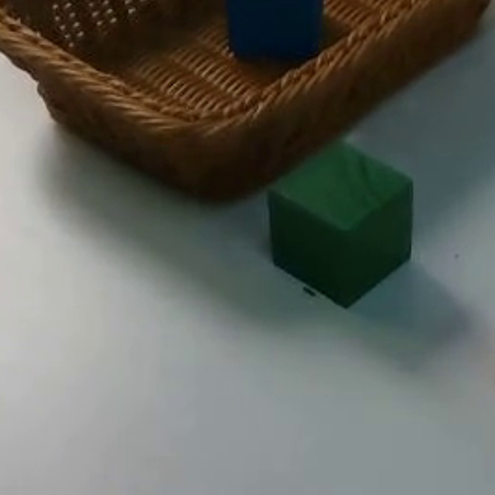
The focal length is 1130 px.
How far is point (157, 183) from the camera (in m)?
0.617
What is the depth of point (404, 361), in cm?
52.7
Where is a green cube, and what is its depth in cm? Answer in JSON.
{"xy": [343, 214], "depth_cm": 51.8}
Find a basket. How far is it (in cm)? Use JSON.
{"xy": [110, 19], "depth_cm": 67.7}
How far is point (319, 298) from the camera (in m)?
0.555
